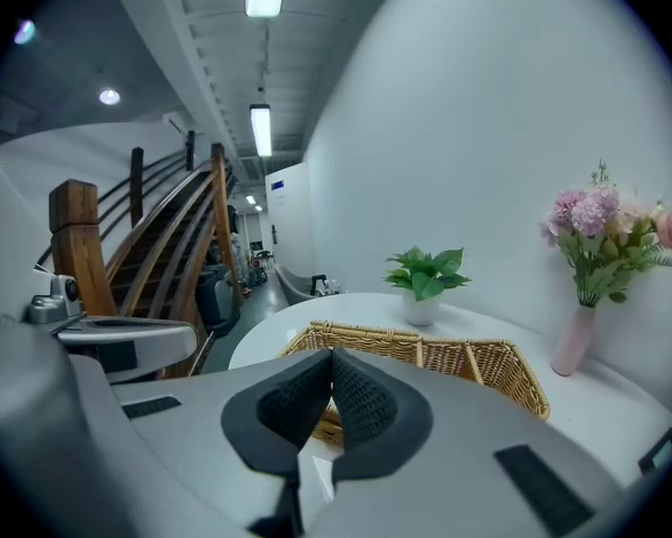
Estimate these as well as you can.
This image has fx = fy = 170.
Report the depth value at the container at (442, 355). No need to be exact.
around 0.2 meters
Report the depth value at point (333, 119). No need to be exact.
around 1.2 meters
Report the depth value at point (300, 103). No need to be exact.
around 1.7 meters
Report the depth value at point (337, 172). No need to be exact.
around 1.3 meters
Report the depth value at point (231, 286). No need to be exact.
around 2.0 meters
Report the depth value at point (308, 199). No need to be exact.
around 2.6 meters
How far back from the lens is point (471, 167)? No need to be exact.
around 0.4 meters
